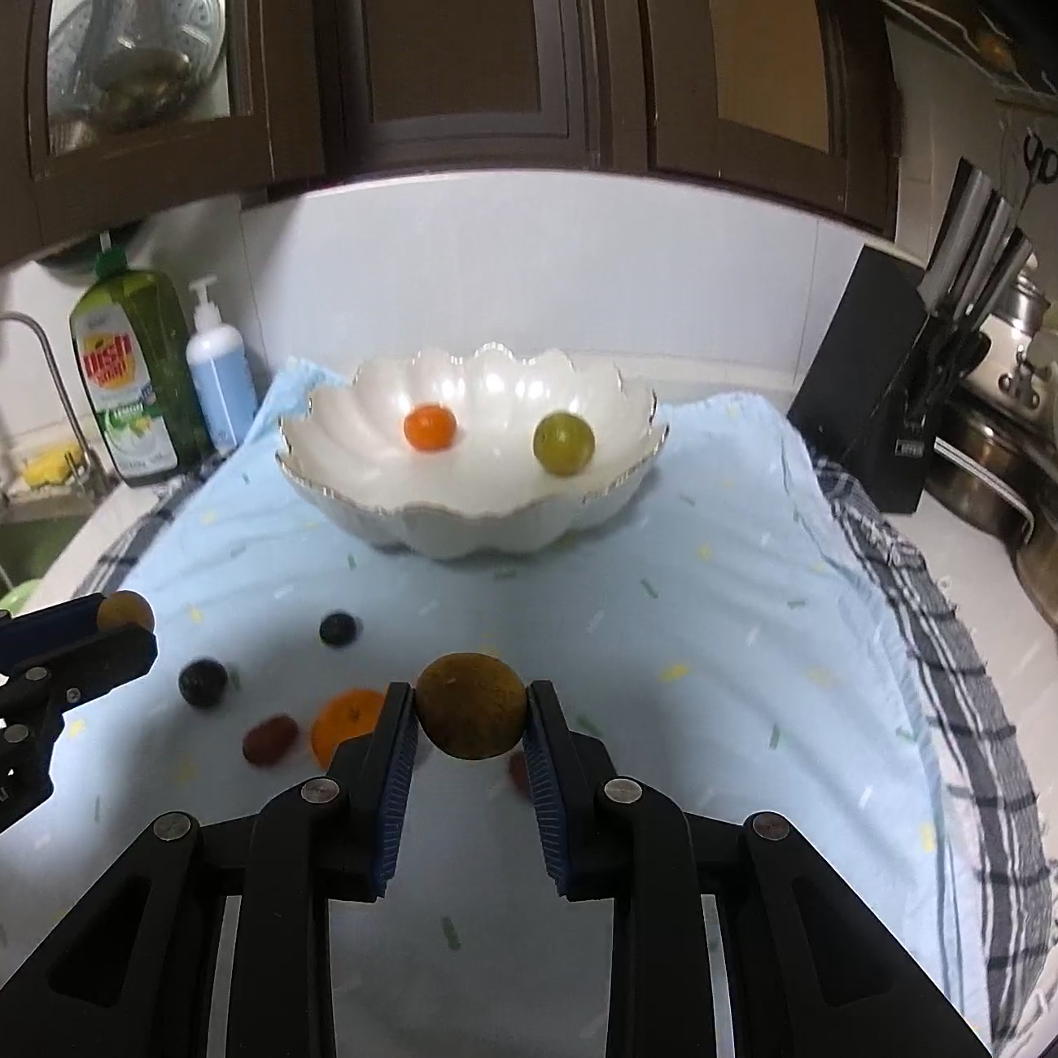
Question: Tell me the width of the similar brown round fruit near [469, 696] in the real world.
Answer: about 2.5 cm

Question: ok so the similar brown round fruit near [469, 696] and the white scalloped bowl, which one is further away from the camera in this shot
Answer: the white scalloped bowl

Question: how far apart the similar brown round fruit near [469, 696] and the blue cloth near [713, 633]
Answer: about 20.9 cm

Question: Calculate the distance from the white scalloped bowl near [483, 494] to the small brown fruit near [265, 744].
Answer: about 23.6 cm

